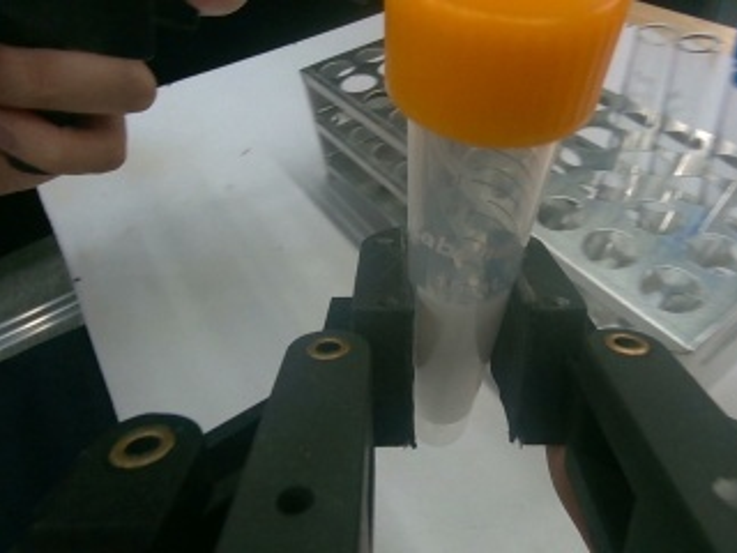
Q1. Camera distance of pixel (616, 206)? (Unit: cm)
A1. 17.2 cm

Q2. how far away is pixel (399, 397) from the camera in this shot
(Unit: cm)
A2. 8.0 cm

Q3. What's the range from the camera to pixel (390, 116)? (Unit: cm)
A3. 23.8 cm

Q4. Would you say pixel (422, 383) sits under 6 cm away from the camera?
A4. No

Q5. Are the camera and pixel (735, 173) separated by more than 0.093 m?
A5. Yes

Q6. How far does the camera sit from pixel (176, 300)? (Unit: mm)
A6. 276 mm

